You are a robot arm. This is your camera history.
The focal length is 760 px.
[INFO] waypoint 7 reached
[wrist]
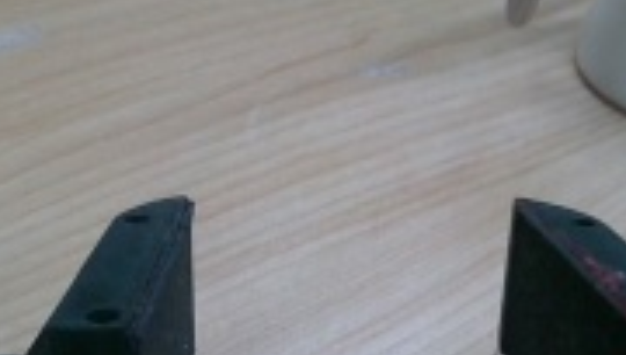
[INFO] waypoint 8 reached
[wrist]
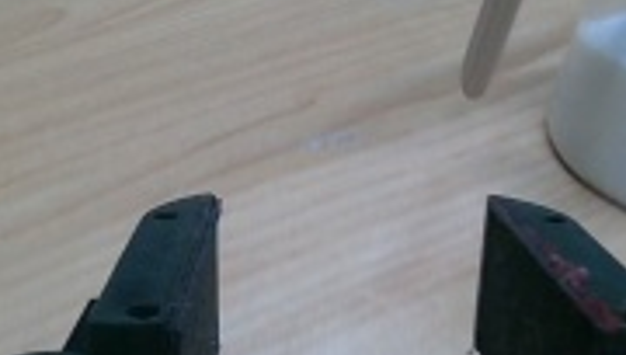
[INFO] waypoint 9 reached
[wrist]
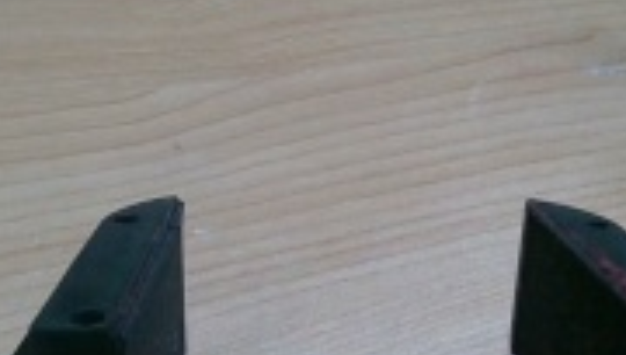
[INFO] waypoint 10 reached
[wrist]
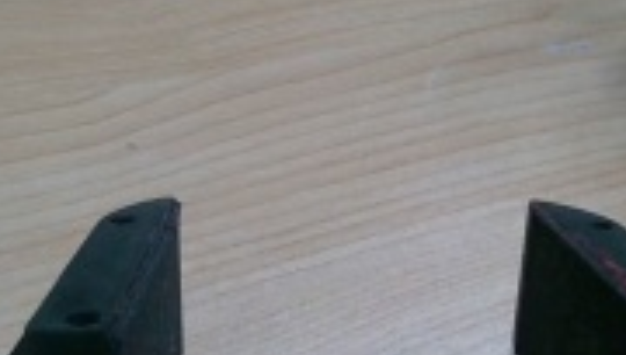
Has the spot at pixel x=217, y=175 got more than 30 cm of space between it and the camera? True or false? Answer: False
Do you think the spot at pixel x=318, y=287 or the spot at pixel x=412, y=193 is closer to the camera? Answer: In the depth comparison of the spot at pixel x=318, y=287 and the spot at pixel x=412, y=193, the closer one is the spot at pixel x=318, y=287.
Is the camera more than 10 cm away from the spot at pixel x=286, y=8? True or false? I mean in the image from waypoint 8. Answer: True
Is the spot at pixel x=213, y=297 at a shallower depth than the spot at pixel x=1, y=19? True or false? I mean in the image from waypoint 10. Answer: True
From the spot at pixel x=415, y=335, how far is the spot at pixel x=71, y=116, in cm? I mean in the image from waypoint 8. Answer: The vector from the spot at pixel x=415, y=335 to the spot at pixel x=71, y=116 has a length of 12.4 cm.
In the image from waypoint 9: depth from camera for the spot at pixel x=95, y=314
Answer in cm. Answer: Judging by eye, the spot at pixel x=95, y=314 is 7.1 cm from the camera.
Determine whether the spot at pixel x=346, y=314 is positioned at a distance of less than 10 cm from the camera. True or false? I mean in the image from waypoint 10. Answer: False
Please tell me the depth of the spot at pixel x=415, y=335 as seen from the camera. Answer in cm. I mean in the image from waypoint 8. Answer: The spot at pixel x=415, y=335 is at a depth of 17.8 cm.
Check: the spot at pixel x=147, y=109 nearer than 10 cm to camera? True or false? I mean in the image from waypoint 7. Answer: False
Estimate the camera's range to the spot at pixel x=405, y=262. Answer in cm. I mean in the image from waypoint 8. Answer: Relative to the camera, the spot at pixel x=405, y=262 sits at a depth of 19.6 cm.
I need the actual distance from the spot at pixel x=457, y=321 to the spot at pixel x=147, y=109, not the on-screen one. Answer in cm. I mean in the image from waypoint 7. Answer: The estimated distance from the spot at pixel x=147, y=109 to the spot at pixel x=457, y=321 is 11.1 cm.
